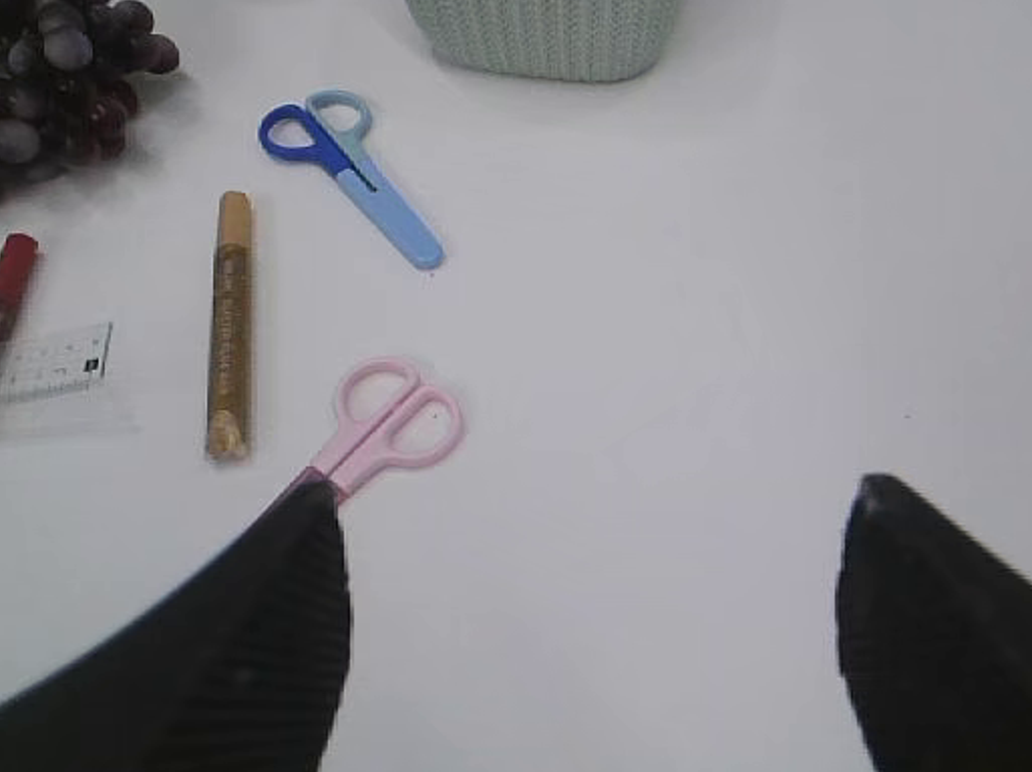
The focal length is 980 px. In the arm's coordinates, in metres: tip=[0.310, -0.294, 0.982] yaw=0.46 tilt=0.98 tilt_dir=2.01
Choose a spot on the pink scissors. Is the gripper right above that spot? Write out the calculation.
Pink scissors: at (385, 425)
Where the gripper would land: (560, 759)
Offset right in the image ≈ -0.067 m
Offset up in the image ≈ 0.117 m
Image right, in the arm's axes = (cos(yaw), sin(yaw)) = (cos(0.46), sin(0.46)) = (0.896, 0.444)
Image up, in the arm's axes = (-sin(yaw), cos(yaw)) = (-0.444, 0.896)
Move = offset right · image right + offset up · image up = -0.067 · (0.896, 0.444) + 0.117 · (-0.444, 0.896) = (-0.112, 0.075) m
Target = tip + move = (0.310, -0.294) + (-0.112, 0.075) = (0.198, -0.219) m
Length of the move = √((-0.112)² + 0.075²) = 0.135 m
Lined up (within 0.02 m)? 0.135 ≥ 0.02, so no
